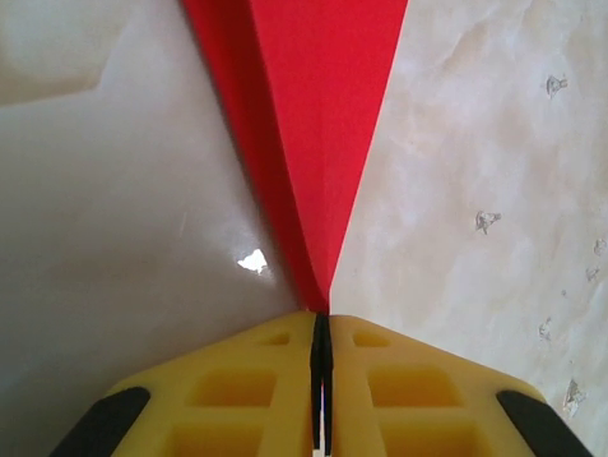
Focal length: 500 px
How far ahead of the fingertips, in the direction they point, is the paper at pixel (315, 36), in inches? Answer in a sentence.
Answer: Along the tool axis, the paper at pixel (315, 36) sits beyond the tool tip by 0.9 inches.
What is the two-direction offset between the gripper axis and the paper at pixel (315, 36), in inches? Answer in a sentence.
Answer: Aiming the tool tip at the paper at pixel (315, 36) without moving forward requires 0.1 inches to the left and 2.0 inches up.
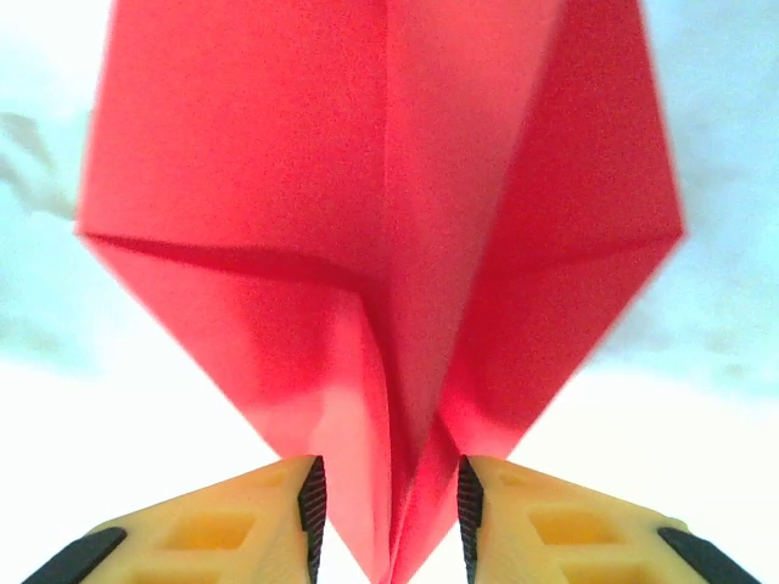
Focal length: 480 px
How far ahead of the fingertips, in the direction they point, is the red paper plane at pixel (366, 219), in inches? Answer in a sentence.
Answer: Along the tool axis, the red paper plane at pixel (366, 219) sits beyond the tool tip by 1.2 inches.
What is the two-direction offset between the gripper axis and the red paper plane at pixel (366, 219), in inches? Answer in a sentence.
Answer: Aiming the tool tip at the red paper plane at pixel (366, 219) without moving forward requires 0.2 inches to the left and 1.7 inches up.
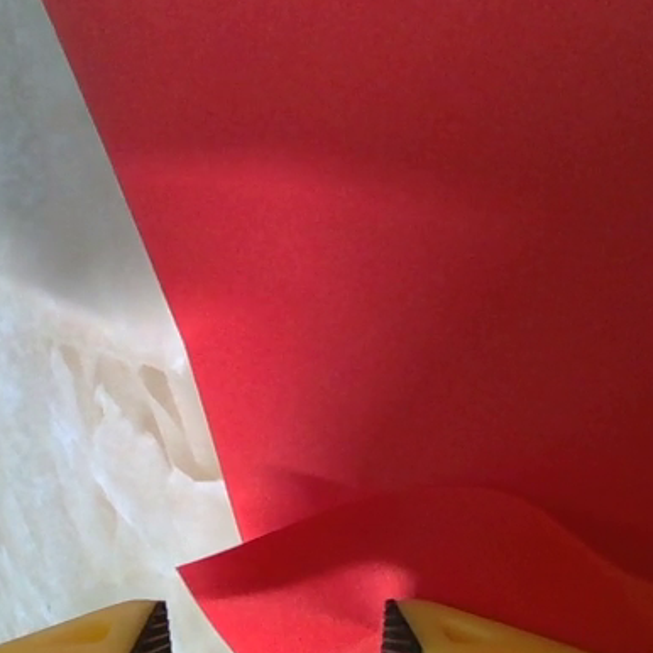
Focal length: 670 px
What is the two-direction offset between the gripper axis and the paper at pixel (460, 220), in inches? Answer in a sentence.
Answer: Aiming the tool tip at the paper at pixel (460, 220) without moving forward requires 0.8 inches to the right and 2.2 inches up.
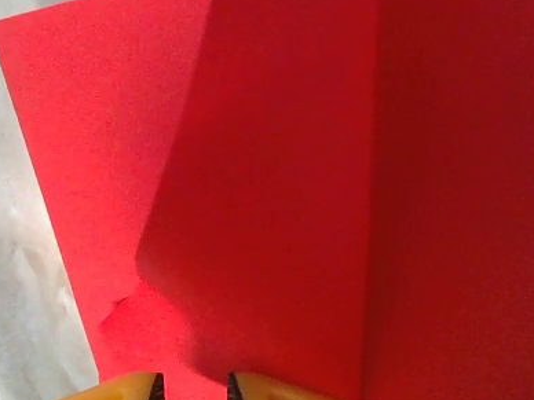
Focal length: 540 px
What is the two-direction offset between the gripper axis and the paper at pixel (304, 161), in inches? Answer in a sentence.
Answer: Aiming the tool tip at the paper at pixel (304, 161) without moving forward requires 0.5 inches to the right and 1.8 inches up.
